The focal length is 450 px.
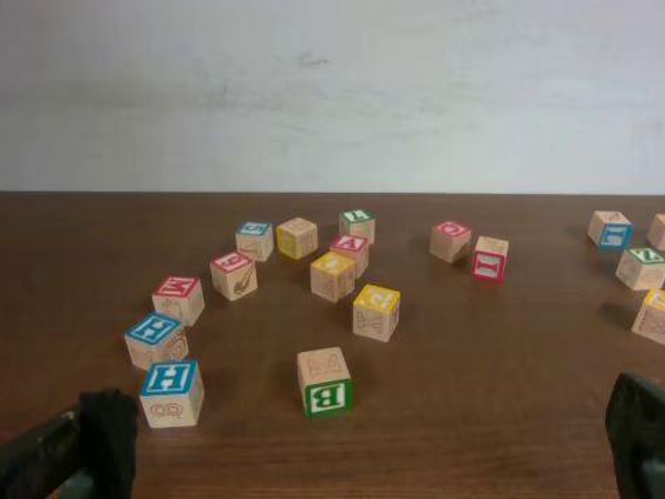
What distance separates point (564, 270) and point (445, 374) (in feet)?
0.688

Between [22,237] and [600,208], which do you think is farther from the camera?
[600,208]

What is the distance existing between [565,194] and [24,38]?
2.345 feet

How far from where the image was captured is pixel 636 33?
0.513m

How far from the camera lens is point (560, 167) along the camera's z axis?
598mm

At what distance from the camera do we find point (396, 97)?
1.842 feet

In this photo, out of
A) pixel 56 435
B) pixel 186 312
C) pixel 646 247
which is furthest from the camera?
pixel 646 247

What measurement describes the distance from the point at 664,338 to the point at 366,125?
0.399 m

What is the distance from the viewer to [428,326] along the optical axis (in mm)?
378

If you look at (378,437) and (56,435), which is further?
(378,437)

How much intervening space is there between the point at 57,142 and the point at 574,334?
64.8cm

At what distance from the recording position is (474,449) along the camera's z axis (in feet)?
0.900

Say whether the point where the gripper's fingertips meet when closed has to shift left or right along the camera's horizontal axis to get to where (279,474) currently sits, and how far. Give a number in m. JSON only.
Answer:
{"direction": "left", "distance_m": 0.035}

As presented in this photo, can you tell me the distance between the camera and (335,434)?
0.288m

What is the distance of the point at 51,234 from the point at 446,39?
511 mm

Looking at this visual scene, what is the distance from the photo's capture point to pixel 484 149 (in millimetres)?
590

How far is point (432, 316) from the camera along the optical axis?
0.389m

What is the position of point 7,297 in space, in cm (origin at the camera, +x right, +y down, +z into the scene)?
(-29.5, 4.4, 42.4)

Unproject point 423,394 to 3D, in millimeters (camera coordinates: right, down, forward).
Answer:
(64, 102, 314)

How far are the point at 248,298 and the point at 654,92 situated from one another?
0.559 meters

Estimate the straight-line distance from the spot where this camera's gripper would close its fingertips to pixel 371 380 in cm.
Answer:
24.1

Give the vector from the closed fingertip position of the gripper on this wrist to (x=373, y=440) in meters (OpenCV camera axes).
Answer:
(0.022, 0.087, 0.188)

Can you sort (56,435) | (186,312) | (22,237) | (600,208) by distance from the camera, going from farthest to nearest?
(600,208), (22,237), (186,312), (56,435)

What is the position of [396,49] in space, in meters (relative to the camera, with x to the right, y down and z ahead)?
(0.078, -0.239, 0.534)

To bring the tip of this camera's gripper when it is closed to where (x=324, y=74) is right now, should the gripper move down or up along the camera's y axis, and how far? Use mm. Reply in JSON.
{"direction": "up", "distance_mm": 248}

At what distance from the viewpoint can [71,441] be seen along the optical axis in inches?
3.03

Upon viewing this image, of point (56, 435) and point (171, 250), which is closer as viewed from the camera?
point (56, 435)
